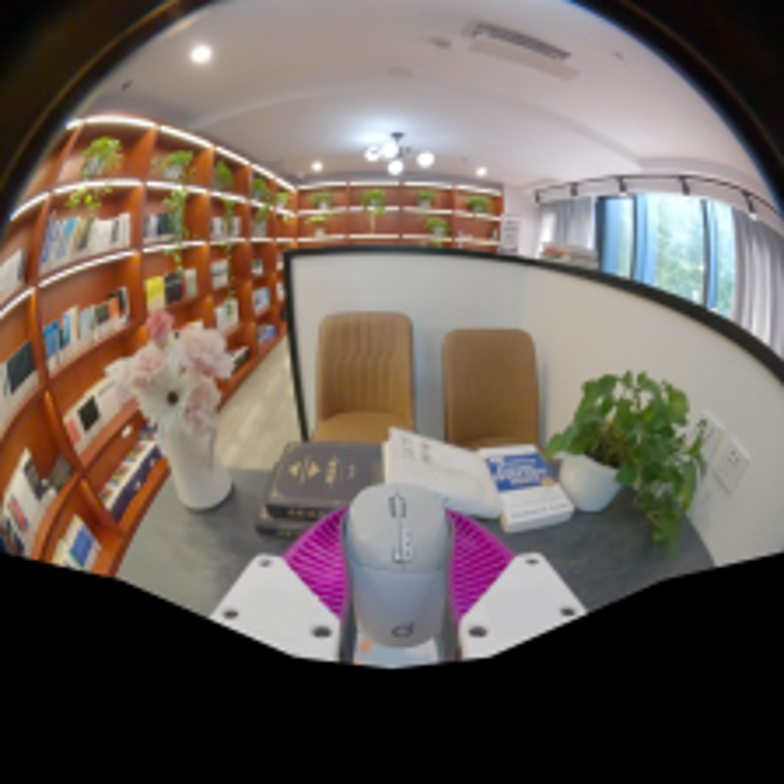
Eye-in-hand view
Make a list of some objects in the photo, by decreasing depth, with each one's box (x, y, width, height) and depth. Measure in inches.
- green potted plant: [424, 217, 28, 28], 161.5 in
- green potted plant: [416, 189, 22, 21], 153.0 in
- green potted plant: [466, 196, 24, 18], 152.8 in
- green potted plant: [360, 189, 25, 42], 152.1 in
- gray curtain: [539, 196, 56, 56], 119.6 in
- green potted plant: [214, 161, 20, 28], 71.1 in
- brown leather chair: [312, 312, 101, 132], 51.5 in
- brown leather chair: [441, 329, 98, 119], 43.5 in
- blue and white book: [476, 444, 98, 88], 19.4 in
- dark hardcover book: [262, 441, 123, 81], 19.2 in
- white flower vase: [161, 427, 70, 84], 18.2 in
- white flower vase: [560, 455, 60, 56], 18.0 in
- pink flower: [182, 378, 38, 56], 15.1 in
- pink flower: [168, 329, 66, 49], 13.4 in
- pink flower: [147, 312, 28, 34], 12.3 in

